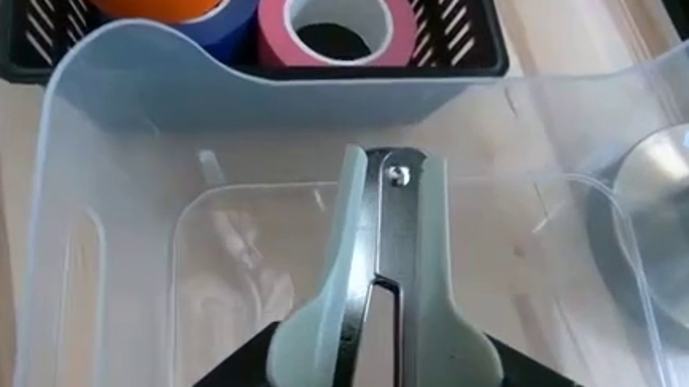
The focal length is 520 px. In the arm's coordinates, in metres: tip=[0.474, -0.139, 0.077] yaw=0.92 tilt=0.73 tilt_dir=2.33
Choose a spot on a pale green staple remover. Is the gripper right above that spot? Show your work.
Pale green staple remover: pixel (382, 309)
Going straight down, the gripper lands at: (376, 338)
Offset right in the picture ~ -0.003 m
Offset up in the picture ~ 0.002 m
Picture right, in the arm's axes = (cos(yaw), sin(yaw)) = (cos(0.92), sin(0.92)) = (0.606, 0.796)
Picture up, in the arm's axes = (-sin(yaw), cos(yaw)) = (-0.796, 0.606)
Move = offset right * picture right + offset up * picture up = -0.003 * (0.606, 0.796) + 0.002 * (-0.796, 0.606) = (-0.003, -0.001) m
Target = tip + move = (0.474, -0.139) + (-0.003, -0.001) = (0.471, -0.140) m
Distance to move = sqrt((-0.003)**2 + (-0.001)**2) = 0.003 m
Lined up (within 0.02 m)? 0.003 < 0.02, so yes
